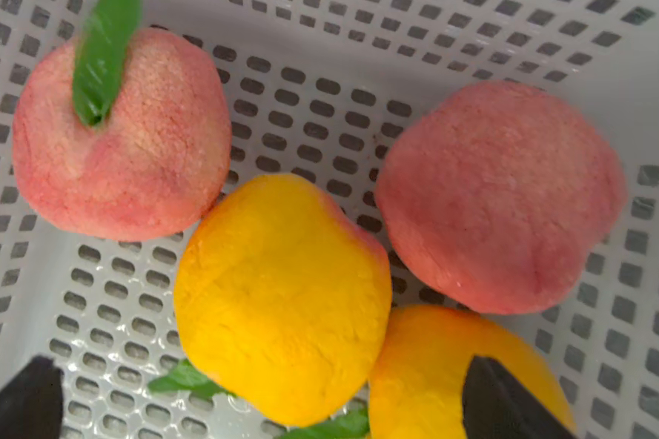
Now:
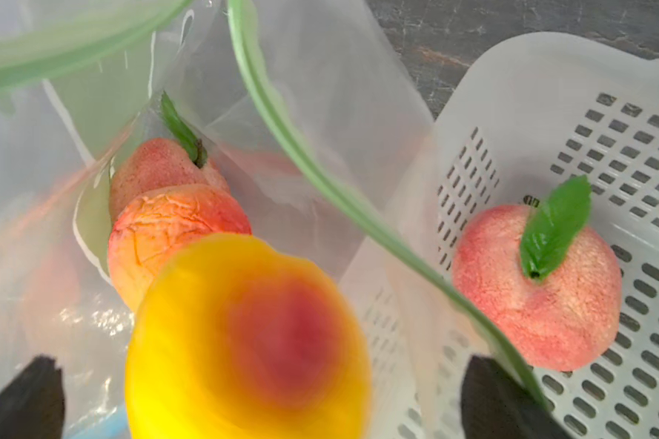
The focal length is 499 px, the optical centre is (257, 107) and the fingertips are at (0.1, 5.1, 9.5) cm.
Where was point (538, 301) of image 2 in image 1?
[99, 153]
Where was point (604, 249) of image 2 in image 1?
[182, 53]
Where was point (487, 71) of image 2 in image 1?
out of view
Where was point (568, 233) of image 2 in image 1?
[124, 47]
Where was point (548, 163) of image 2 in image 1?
out of view
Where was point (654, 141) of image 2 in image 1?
out of view
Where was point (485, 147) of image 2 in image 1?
out of view
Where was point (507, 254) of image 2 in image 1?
[56, 105]
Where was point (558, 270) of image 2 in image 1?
[119, 101]
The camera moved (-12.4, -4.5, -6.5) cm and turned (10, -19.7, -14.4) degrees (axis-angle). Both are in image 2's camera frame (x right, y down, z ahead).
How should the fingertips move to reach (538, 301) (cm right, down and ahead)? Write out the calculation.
Match in image 1: (99, 153)
Lens distortion: small
Without the rotation = (99, 153) rotated by (-10, 19.7, 14.4) degrees = (255, 219)
Parallax in x = 255 − 538 = -283 px
Pixels from centre = 255 − 257 = -2 px
Depth = (focal length × move right − pixels from centre × move ahead) ÷ parallax = (499 × (-12.4) − (-2) × (-6.5)) ÷ (-283) = (-6187.6 − 13) ÷ (-283) = -6200.6 ÷ (-283) = 21.9 cm
Right of the camera ≈ 12.4 cm
Down from the camera ≈ 7.9 cm
From the fingertips = (right, down, depth) − fingertips = (12.4, 7.9, 21.9) − (0.1, 5.1, 9.5) = (12.3, 2.8, 12.4) cm
Between the fingers? no
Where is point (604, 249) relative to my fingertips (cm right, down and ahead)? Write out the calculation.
Match in image 1: (182, 53)
Lens distortion: small
Without the rotation = (182, 53) rotated by (-10, 19.7, 14.4) degrees = (359, 145)
Parallax in x = 359 − 604 = -245 px
Pixels from centre = 359 − 257 = 102 px
Depth = (focal length × move right − pixels from centre × move ahead) ÷ parallax = (499 × (-12.4) − 102 × (-6.5)) ÷ (-245) = (-6187.6 − (-663)) ÷ (-245) = -5524.6 ÷ (-245) = 22.5 cm
Right of the camera ≈ 15.6 cm
Down from the camera ≈ 6.0 cm
From the fingertips = (right, down, depth) − fingertips = (15.6, 6.0, 22.5) − (0.1, 5.1, 9.5) = (15.5, 0.9, 13.0) cm
Between the fingers? no
